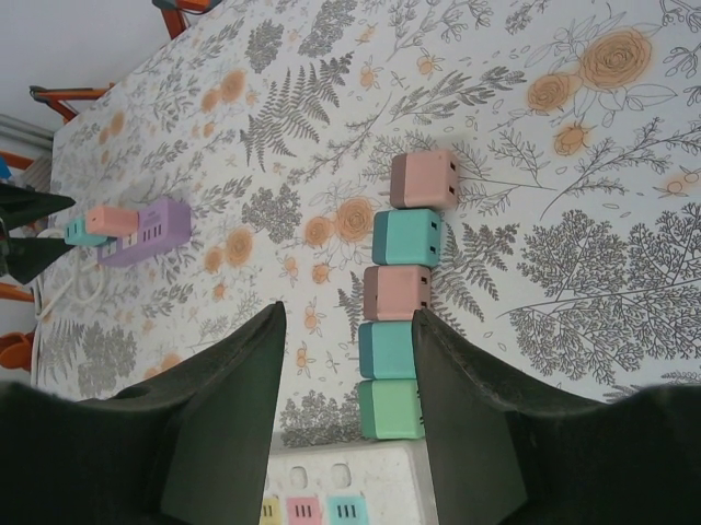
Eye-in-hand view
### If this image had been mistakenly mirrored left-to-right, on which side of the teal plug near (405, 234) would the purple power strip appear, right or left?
right

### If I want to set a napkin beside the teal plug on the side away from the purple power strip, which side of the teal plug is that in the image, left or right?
right

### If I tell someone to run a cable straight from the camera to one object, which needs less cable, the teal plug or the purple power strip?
the teal plug

